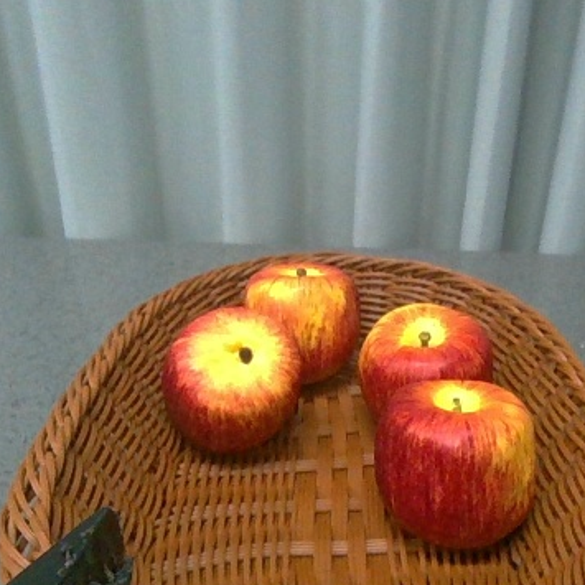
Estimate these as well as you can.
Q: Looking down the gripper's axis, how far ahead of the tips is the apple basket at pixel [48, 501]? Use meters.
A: Close to 0.099 meters.
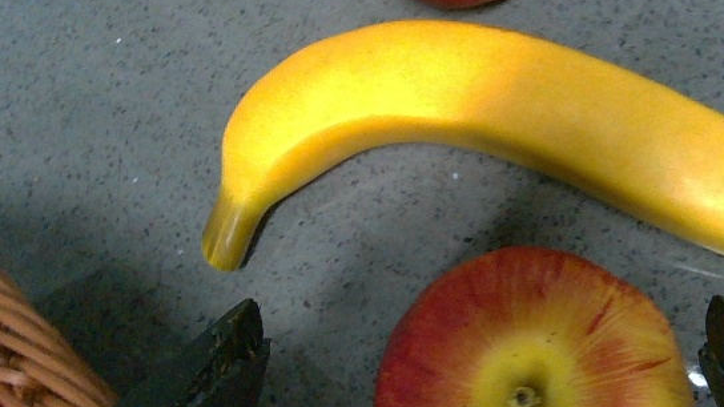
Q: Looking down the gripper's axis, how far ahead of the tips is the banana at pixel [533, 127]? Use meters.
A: Close to 0.062 meters.
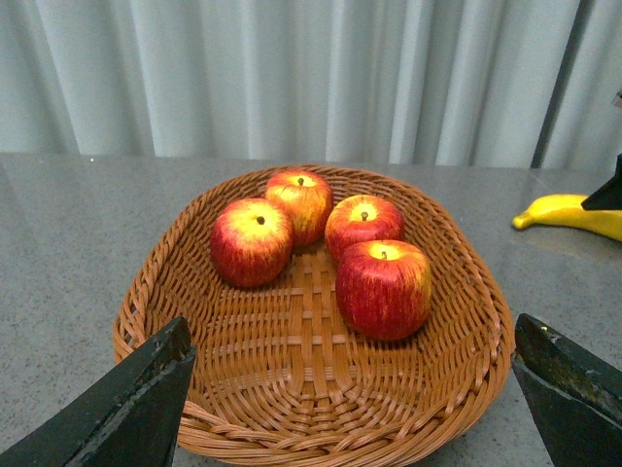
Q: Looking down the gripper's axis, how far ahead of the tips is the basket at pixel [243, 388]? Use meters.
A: Close to 0.087 meters.
